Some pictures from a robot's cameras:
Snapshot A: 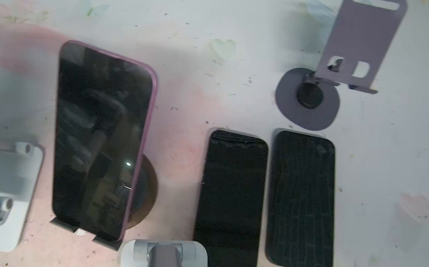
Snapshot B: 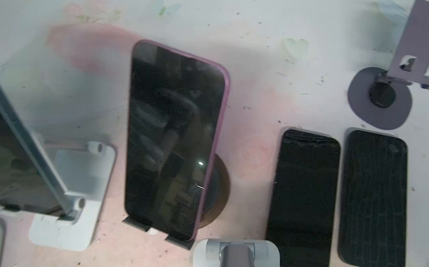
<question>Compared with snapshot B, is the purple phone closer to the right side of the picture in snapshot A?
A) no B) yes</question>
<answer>A) no</answer>
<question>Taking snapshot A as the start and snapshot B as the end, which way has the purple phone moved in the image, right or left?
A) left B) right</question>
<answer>B) right</answer>
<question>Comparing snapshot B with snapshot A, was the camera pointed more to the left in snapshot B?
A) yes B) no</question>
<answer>A) yes</answer>
